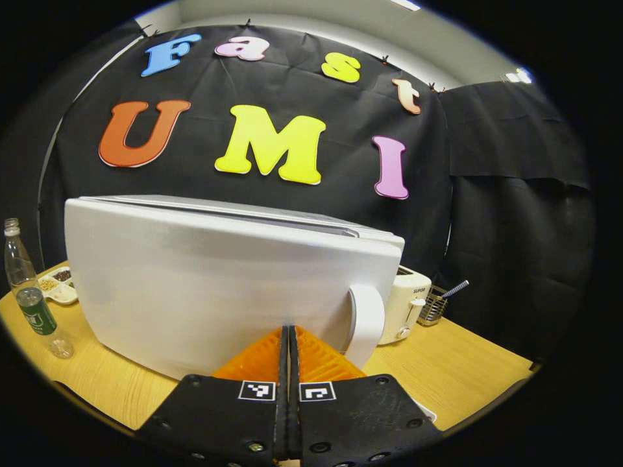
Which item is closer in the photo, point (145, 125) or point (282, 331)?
point (282, 331)

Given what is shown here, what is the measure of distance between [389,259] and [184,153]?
0.64m

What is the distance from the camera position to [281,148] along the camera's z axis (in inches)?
24.47

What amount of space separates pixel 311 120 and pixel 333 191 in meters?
0.31

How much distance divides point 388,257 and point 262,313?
111 mm

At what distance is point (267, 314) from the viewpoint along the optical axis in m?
0.14

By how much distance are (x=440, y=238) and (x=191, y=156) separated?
3.473 ft

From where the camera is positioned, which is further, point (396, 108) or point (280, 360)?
point (396, 108)

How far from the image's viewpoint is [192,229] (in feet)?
0.40

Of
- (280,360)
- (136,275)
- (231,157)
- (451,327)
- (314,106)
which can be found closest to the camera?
(280,360)

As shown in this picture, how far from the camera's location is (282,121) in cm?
61.0

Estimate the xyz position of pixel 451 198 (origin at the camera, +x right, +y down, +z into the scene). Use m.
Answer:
(0.702, -0.198, 0.846)

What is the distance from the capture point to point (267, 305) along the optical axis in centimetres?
14.2

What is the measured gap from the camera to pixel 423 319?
417 millimetres

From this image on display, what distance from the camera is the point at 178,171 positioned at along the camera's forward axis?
1.639 feet

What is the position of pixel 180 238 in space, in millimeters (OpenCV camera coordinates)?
(-89, 4, 121)

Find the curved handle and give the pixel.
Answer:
(365, 324)

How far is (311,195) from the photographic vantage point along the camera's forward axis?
670 mm
